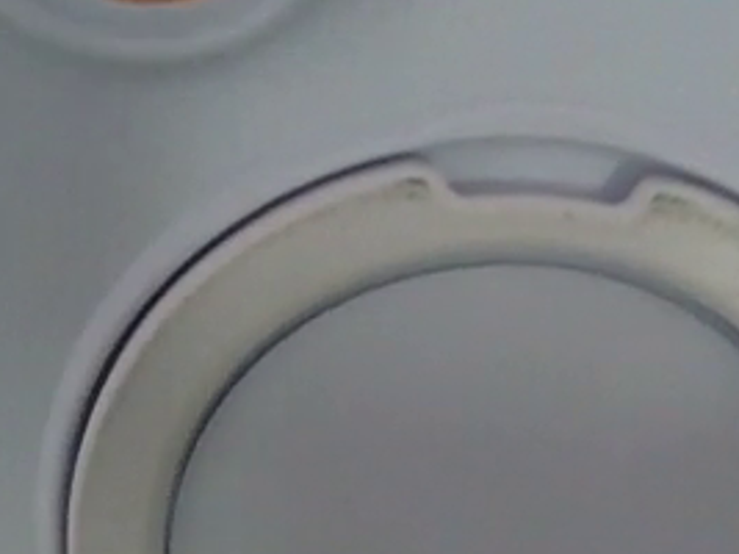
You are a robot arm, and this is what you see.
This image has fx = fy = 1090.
So how far away from us is the spot at <452, 92> in this picture?
Answer: That's 0.064 meters.
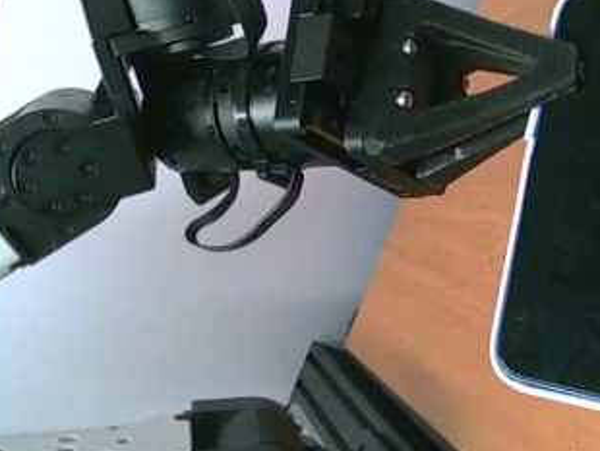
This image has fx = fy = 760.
So how far away from us is the spot at <533, 217> in this picture?
Answer: That's 0.260 meters.
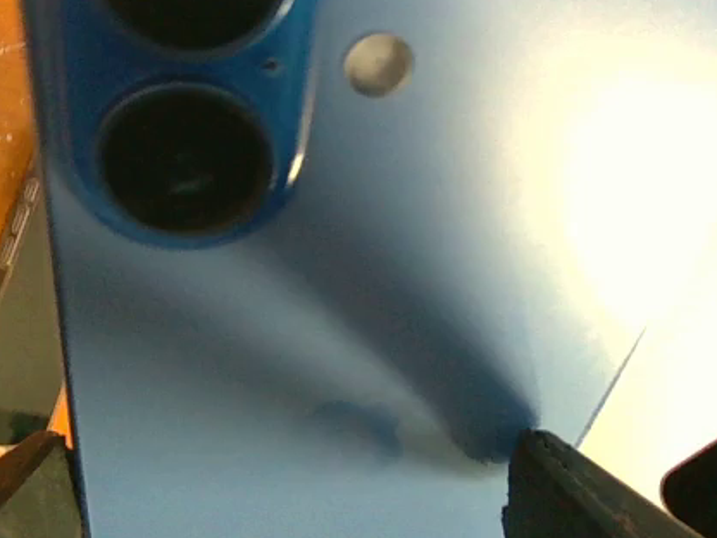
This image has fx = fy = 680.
So how far away from us is the spot at <121, 499> in this picture?
Answer: That's 0.093 meters.
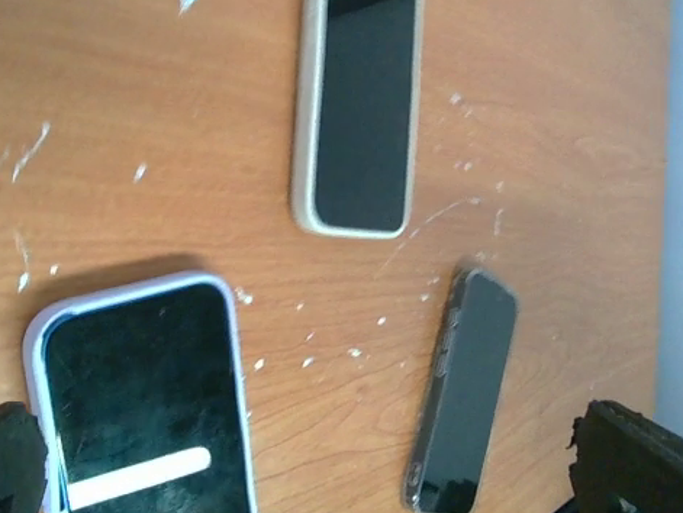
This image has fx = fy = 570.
So how far away from us is the spot at <102, 363> in this picture?
Answer: That's 0.180 meters.
